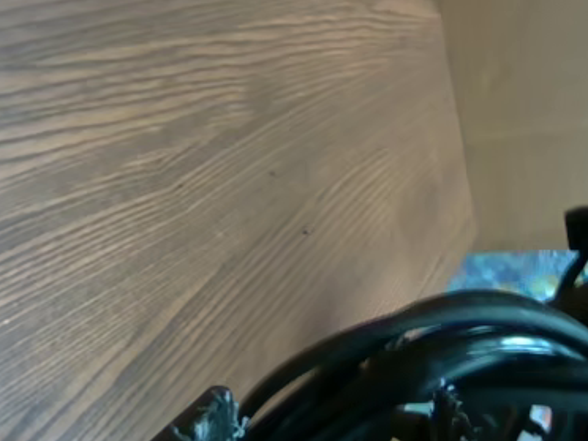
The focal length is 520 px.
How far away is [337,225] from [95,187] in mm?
274

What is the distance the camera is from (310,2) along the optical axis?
1.691ft

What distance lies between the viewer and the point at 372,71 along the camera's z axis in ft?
2.02

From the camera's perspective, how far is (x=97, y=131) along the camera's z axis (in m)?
0.32

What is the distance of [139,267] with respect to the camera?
335 millimetres

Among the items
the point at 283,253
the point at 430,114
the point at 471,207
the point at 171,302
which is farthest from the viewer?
the point at 471,207

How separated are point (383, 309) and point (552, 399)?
1.610 ft

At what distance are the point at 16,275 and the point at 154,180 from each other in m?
0.10

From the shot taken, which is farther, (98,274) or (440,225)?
(440,225)

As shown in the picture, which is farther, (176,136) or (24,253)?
(176,136)

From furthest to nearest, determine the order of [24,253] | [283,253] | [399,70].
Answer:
[399,70]
[283,253]
[24,253]

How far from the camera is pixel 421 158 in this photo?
0.73 meters

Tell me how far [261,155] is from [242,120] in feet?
0.11

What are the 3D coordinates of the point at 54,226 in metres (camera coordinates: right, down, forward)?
(-0.130, 0.004, 0.293)

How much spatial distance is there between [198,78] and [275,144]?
9.7 centimetres

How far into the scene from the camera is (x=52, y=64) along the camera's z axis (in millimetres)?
297

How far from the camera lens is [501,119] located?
0.84 metres

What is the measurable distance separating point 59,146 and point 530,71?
2.410ft

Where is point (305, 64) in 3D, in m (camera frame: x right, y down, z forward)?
(0.013, -0.151, 0.501)

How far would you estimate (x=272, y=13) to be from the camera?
46.3 centimetres

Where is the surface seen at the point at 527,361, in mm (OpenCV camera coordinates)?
(60, 36, 127)

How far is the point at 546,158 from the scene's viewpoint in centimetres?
83.2

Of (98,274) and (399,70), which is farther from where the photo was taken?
(399,70)
